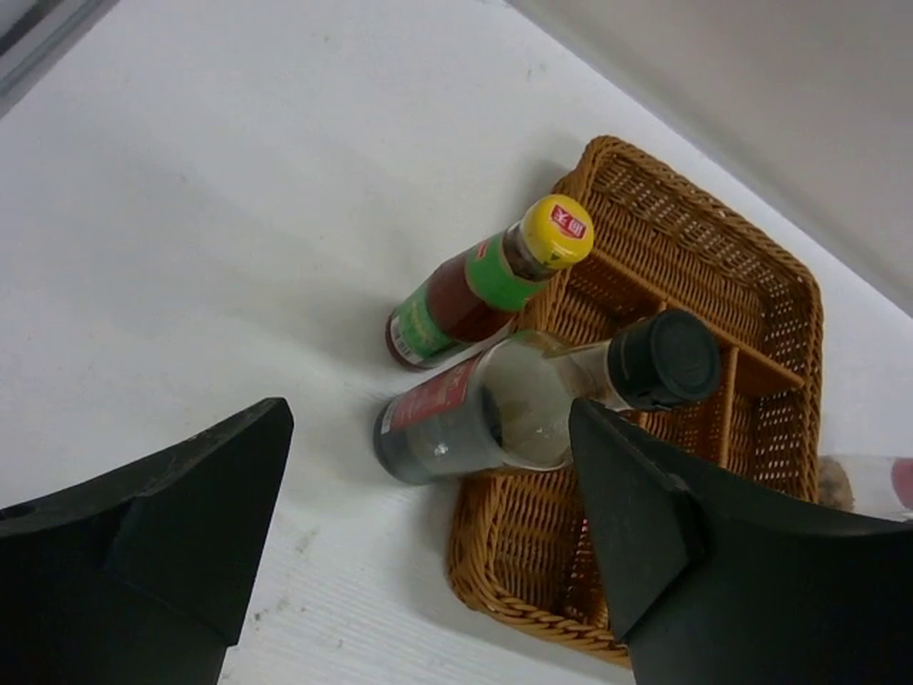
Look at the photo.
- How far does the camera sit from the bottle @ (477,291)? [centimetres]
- roughly 29.2 cm
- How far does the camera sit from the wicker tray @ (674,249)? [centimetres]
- roughly 54.2 cm
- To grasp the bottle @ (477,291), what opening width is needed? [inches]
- roughly 1.7 in
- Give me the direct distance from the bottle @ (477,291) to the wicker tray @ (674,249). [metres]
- roughly 0.332 m
